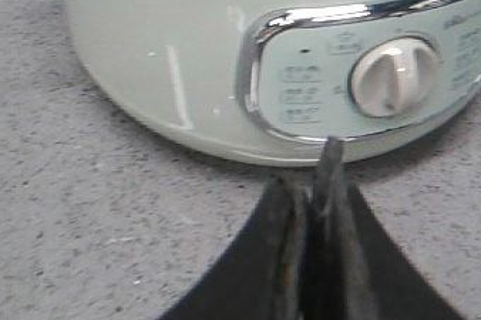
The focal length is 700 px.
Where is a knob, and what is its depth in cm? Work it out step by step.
Pixel: (392, 81)
Edges: (353, 97), (435, 56)
Apparent size = √((435 − 353)² + (97 − 56)²) = 92 px
Real size ≈ 3.8 cm
Distance from the camera = focal length × real size ÷ apparent size = 700 × 3.8 ÷ 92 = 28.9 cm
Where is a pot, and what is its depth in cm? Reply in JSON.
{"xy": [249, 53], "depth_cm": 27.5}
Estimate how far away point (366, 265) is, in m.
0.090
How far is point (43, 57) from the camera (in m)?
0.407
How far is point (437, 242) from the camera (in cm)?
33.1
